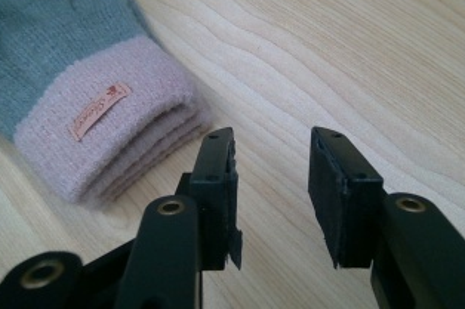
With the gripper opened to 4 cm, will the pink cuff at (89, 167) fit between the fingers? (Y/N) Answer: N.
Please tell me the depth of the pink cuff at (89, 167) as seen from the camera. (Unit: cm) Answer: 13.3
